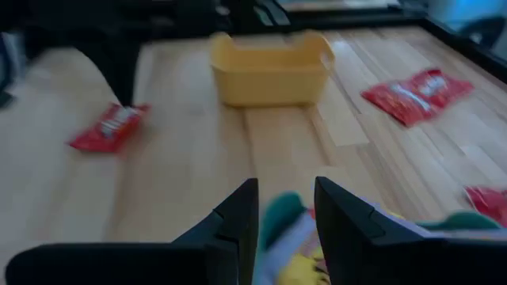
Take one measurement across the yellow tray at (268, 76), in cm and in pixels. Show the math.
Actual span ≈ 13.4 cm
Edge pixels: (213, 70), (330, 67)
Span in pixels = sqrt((330 - 213)^2 + (70 - 67)^2) = 117 px
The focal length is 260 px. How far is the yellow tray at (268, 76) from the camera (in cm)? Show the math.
Distance = focal length * actual span / span in pixels = 260 * 13.4 / 117 = 29.8 cm
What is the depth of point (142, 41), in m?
0.23
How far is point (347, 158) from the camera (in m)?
0.27
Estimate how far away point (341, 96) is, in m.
0.35
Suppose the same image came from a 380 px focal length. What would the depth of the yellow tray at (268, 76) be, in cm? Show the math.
Distance = focal length * actual span / span in pixels = 380 * 13.4 / 117 = 43.5 cm
